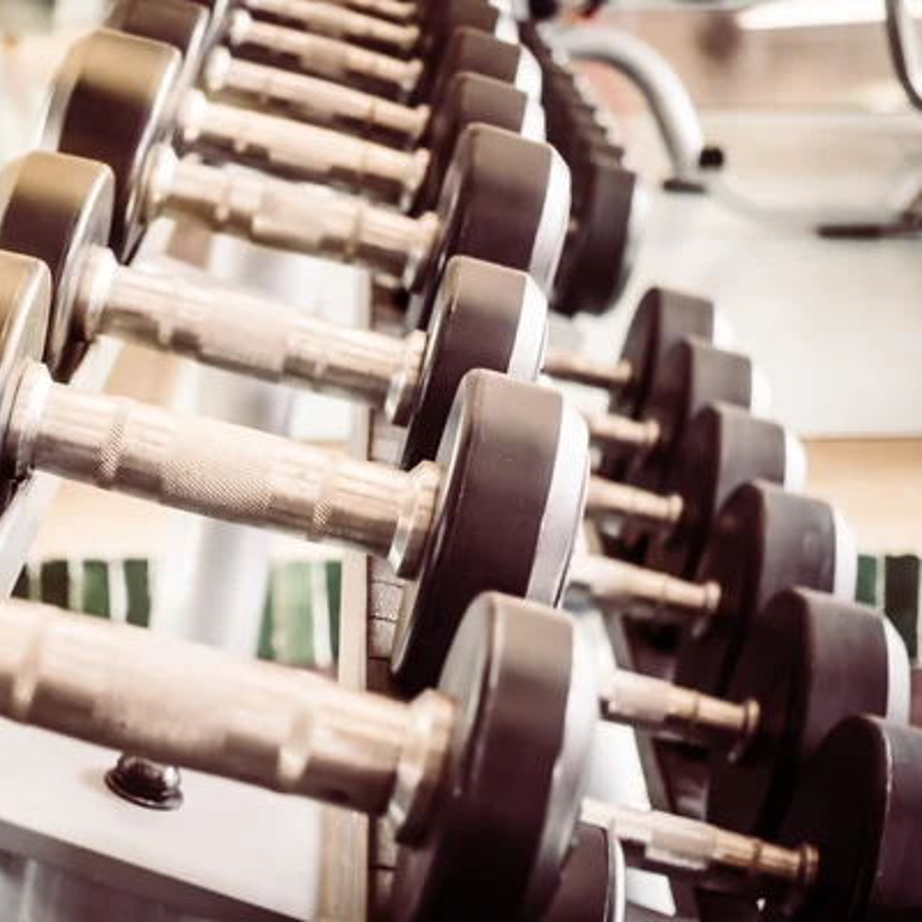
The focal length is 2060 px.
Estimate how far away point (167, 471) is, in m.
0.64
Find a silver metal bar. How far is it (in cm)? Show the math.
Location: (222, 469)
Edges: (10, 418), (429, 524)
Span in the image = √((429 − 10)² + (524 − 418)²) = 432 px
Physical span ≈ 13.4 cm
Depth = focal length × physical span / span in the image = 2060 × 13.4 / 432 = 63.9 cm
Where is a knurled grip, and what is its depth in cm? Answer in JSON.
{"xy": [171, 699], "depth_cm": 55.4}
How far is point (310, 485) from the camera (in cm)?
63.4
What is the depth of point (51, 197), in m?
0.69
